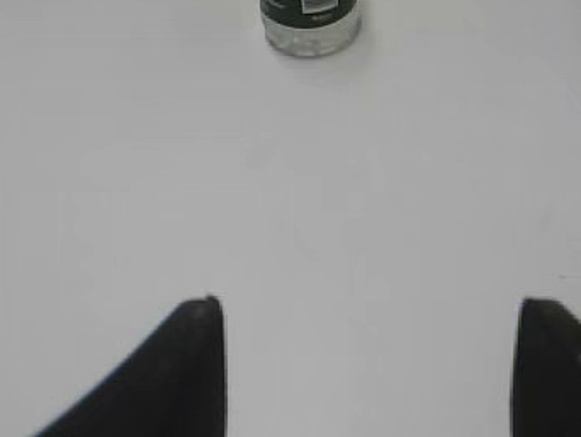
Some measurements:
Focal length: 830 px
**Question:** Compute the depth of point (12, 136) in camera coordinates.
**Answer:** about 47.7 cm

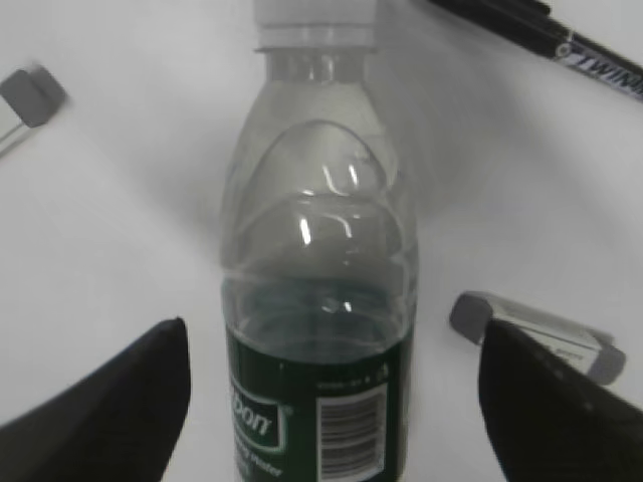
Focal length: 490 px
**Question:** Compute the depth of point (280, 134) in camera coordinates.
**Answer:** about 12.5 cm

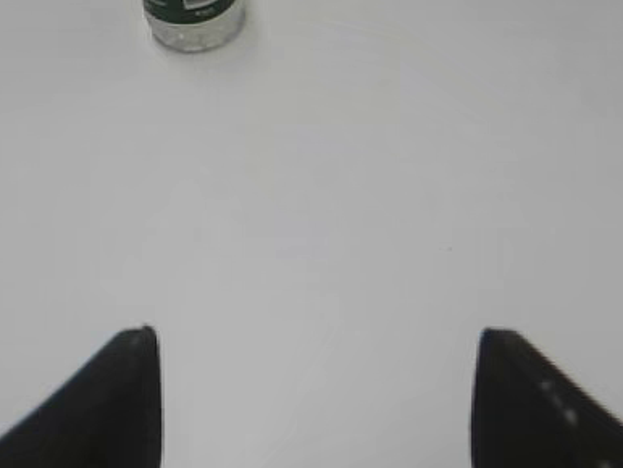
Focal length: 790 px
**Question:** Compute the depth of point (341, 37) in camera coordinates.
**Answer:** about 47.9 cm

